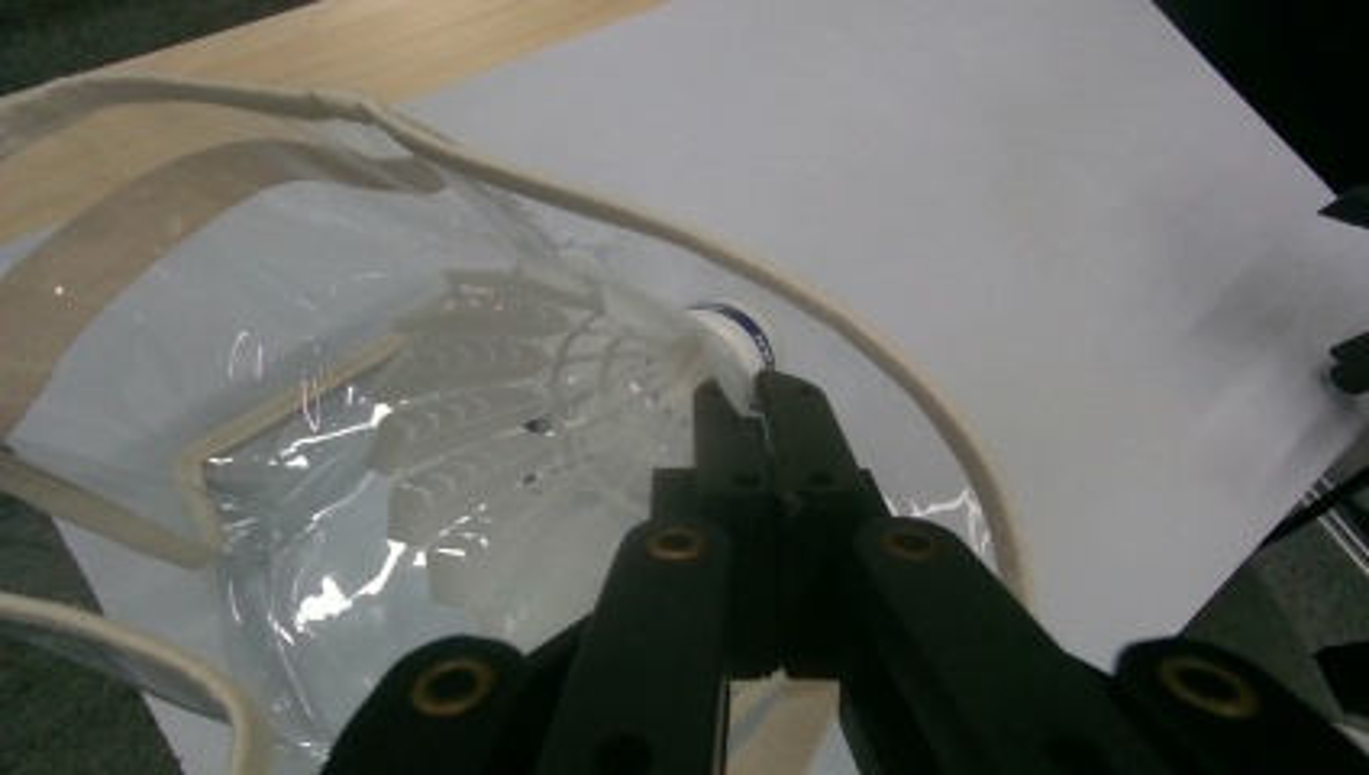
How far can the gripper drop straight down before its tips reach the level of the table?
250 millimeters

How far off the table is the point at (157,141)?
147 millimeters

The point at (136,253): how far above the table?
117 millimeters

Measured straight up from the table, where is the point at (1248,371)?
0 millimeters

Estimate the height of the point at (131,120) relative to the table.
155 millimeters

